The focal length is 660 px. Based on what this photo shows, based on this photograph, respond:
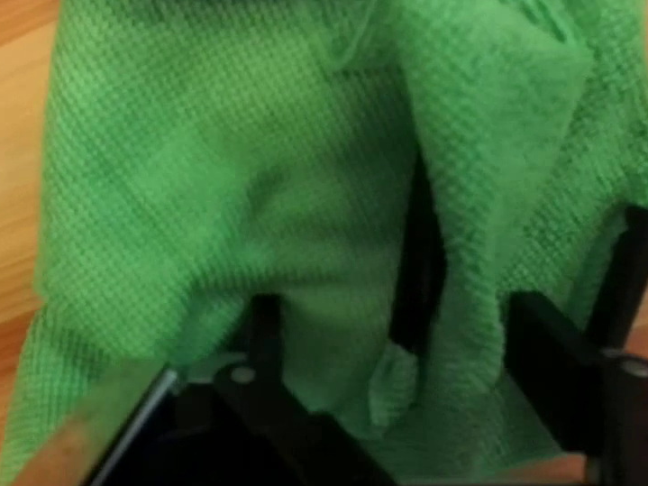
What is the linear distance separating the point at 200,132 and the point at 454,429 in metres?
0.094

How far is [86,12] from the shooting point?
0.137 metres

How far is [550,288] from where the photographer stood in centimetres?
16.4

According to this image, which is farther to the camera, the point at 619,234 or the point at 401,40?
the point at 619,234

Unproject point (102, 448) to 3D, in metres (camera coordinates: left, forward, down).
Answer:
(0.033, 0.097, 0.031)

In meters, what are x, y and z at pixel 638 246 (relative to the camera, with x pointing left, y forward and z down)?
(-0.073, 0.157, 0.001)

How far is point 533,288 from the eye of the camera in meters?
0.163

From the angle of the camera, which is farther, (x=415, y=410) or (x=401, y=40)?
(x=415, y=410)

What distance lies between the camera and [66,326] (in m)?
0.149

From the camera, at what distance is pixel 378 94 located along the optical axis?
0.477 ft

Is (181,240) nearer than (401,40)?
No

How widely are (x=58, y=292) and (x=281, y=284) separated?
0.051 m

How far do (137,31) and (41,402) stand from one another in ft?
0.291

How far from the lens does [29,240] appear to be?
6.31 inches

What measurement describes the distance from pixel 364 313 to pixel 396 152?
0.128 ft

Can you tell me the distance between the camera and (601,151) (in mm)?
153

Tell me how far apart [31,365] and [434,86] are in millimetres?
111

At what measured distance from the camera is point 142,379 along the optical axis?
0.116 m

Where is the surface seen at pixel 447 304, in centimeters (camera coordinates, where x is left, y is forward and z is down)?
(-2.8, 15.1, 1.4)

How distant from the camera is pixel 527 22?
13.6 centimetres
